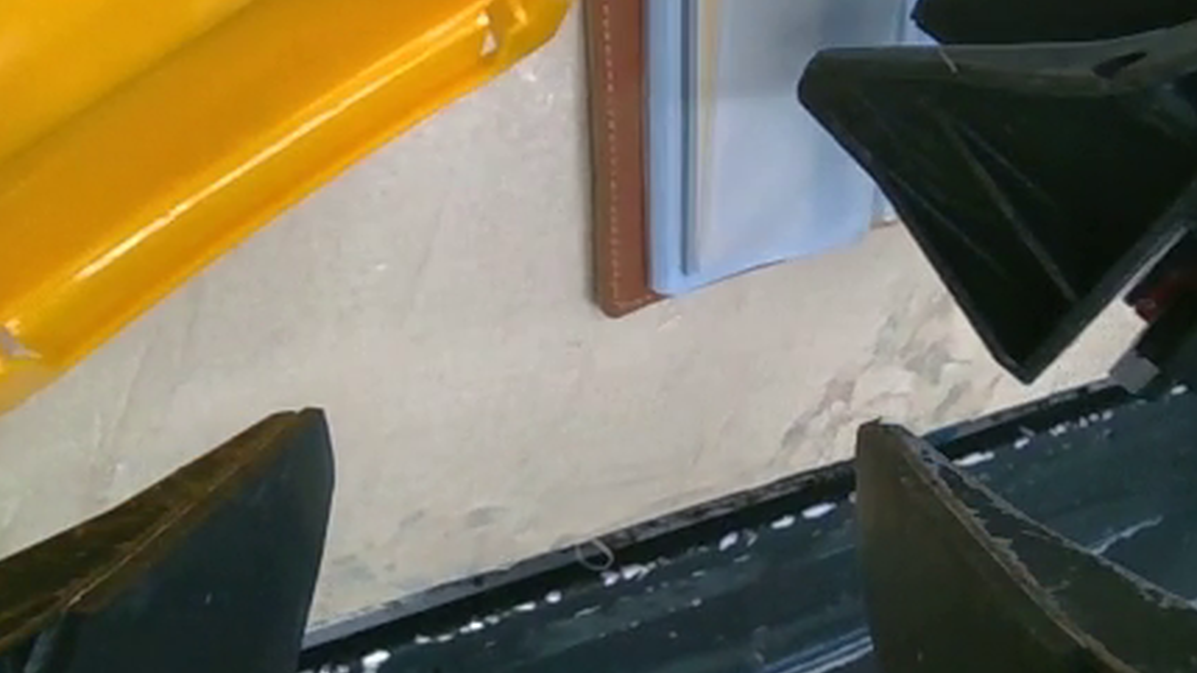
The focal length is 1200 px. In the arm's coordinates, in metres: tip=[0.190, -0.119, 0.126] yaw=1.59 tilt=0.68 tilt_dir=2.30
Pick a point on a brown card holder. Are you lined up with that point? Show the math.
Brown card holder: at (629, 238)
Where the gripper would land if it went straight down: (303, 157)
Gap right in the image ≈ 0.074 m
Gap up in the image ≈ -0.033 m
Image right, in the arm's axes = (cos(yaw), sin(yaw)) = (cos(1.59), sin(1.59)) = (-0.019, 1.000)
Image up, in the arm's axes = (-sin(yaw), cos(yaw)) = (-1.000, -0.019)
Move = gap right × image right + gap up × image up = 0.074 × (-0.019, 1.000) + (-0.033) × (-1.000, -0.019) = (0.032, 0.075) m
Target = tip + move = (0.190, -0.119) + (0.032, 0.075) = (0.222, -0.044) m
Length of the move = √(0.032² + 0.075²) = 0.082 m
Lined up (within 0.02 m)? 0.082 ≥ 0.02, so no
